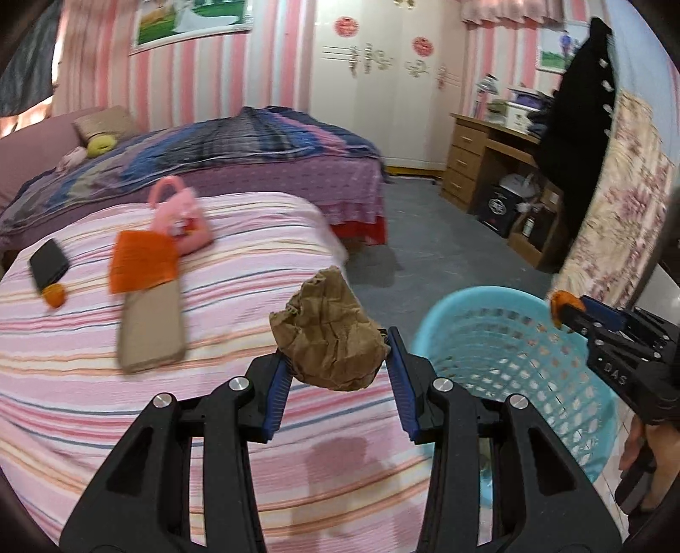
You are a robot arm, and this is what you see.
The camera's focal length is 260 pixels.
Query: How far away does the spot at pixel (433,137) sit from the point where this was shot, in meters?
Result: 2.27 meters.
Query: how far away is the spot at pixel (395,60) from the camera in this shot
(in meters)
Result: 1.73 meters.
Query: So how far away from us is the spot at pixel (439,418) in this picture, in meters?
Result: 0.06 meters.
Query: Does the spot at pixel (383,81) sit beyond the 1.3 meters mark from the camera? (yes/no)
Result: Yes.
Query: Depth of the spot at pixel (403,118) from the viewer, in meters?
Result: 2.10 meters.
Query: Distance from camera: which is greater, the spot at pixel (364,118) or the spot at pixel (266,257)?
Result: The spot at pixel (364,118).
